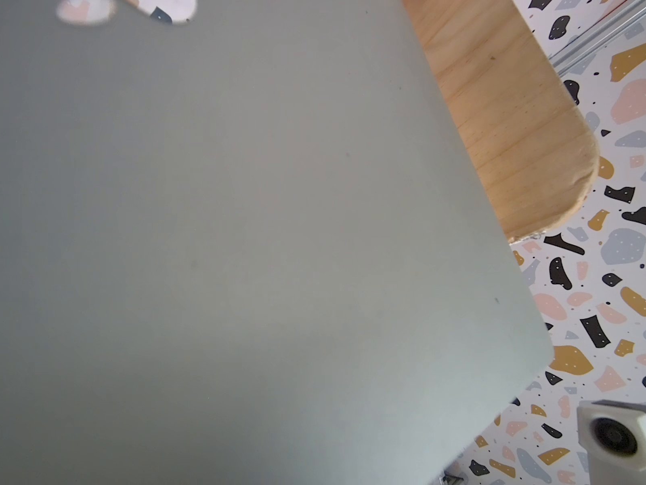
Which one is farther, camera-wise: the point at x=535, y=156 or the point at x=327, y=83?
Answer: point at x=535, y=156
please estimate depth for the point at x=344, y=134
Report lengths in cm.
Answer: 9.3
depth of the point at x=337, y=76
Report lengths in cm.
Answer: 10.2
